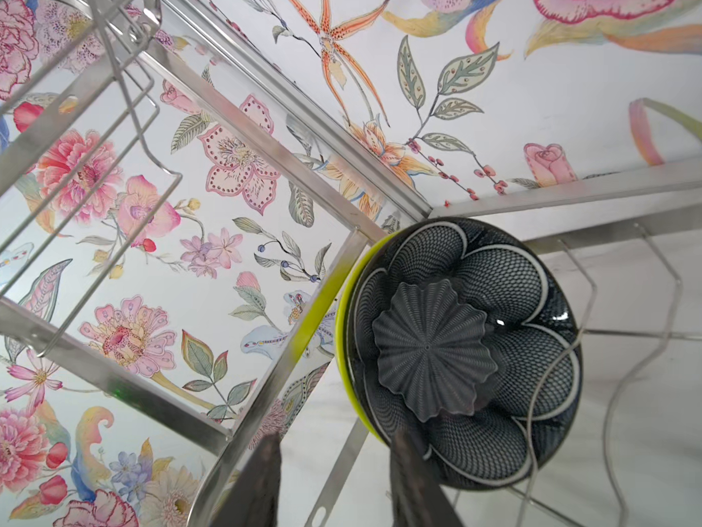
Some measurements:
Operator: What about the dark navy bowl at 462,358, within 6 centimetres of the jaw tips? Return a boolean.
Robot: false
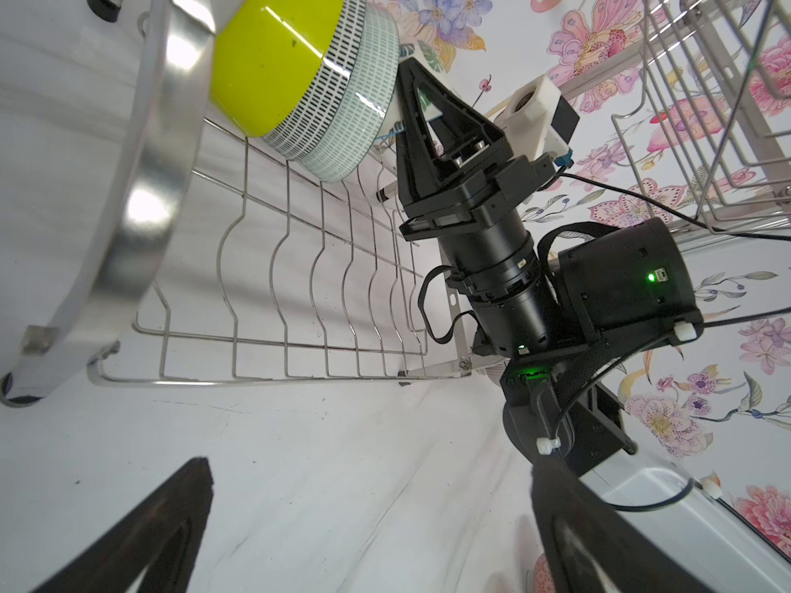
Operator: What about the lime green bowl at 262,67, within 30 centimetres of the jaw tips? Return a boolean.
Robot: true
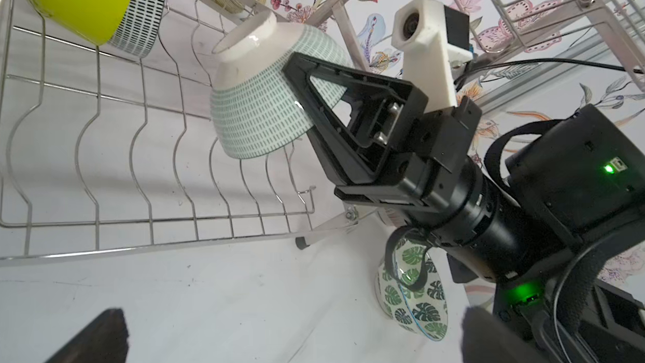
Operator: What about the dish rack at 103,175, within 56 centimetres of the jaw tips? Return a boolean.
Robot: true
